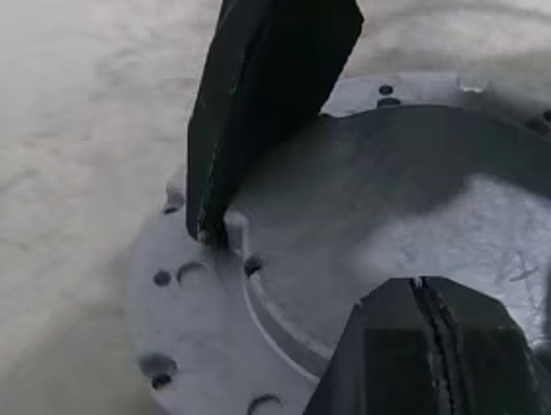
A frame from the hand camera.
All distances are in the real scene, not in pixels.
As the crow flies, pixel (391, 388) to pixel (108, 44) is 7.5 in.
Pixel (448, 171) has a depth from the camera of 5.0 in.
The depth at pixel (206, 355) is 4.5 in.
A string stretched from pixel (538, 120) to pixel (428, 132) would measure 0.9 in.
